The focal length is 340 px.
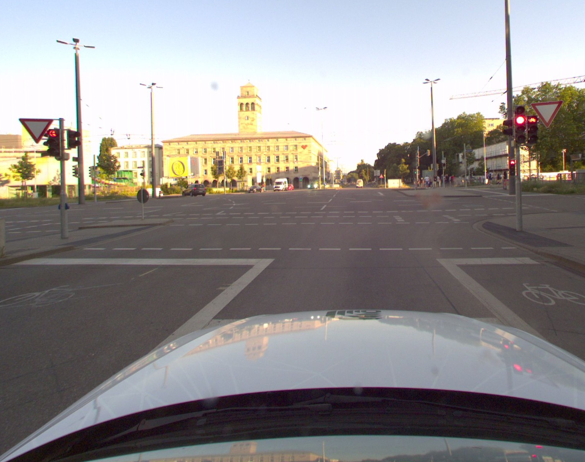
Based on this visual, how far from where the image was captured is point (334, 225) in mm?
11697

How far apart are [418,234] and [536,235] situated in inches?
121

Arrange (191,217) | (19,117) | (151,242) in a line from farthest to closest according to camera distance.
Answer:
1. (191,217)
2. (19,117)
3. (151,242)

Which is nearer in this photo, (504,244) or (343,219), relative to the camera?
(504,244)

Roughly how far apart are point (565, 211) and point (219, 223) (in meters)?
14.3

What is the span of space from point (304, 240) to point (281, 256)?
1708mm

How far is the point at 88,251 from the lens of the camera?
876 cm

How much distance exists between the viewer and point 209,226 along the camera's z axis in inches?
499

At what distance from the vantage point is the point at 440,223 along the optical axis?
11.3 m

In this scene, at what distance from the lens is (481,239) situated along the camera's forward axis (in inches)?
325

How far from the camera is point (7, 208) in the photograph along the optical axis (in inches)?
1327

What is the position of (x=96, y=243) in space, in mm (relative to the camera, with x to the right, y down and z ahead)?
(-4959, 221, 9924)

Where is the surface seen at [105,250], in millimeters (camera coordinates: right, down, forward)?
(-4250, 363, 8916)

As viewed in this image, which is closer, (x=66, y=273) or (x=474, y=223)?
(x=66, y=273)

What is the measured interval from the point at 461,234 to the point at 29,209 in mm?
33264

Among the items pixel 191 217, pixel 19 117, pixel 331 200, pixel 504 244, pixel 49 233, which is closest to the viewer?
pixel 504 244

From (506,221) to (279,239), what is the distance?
26.8 feet

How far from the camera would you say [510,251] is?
6.79m

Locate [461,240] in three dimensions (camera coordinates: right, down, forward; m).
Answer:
(4.35, 0.27, 8.21)

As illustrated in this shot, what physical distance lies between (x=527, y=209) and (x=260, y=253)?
12910mm

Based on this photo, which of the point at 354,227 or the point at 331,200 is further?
the point at 331,200

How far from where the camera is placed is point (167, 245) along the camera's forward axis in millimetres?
9285

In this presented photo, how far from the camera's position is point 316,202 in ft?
76.6
